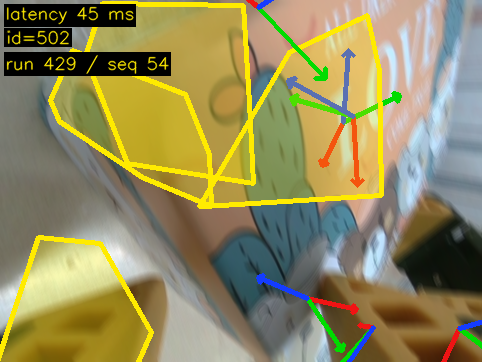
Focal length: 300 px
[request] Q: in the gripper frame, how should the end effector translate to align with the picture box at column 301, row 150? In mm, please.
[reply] right by 13 mm, then up by 47 mm
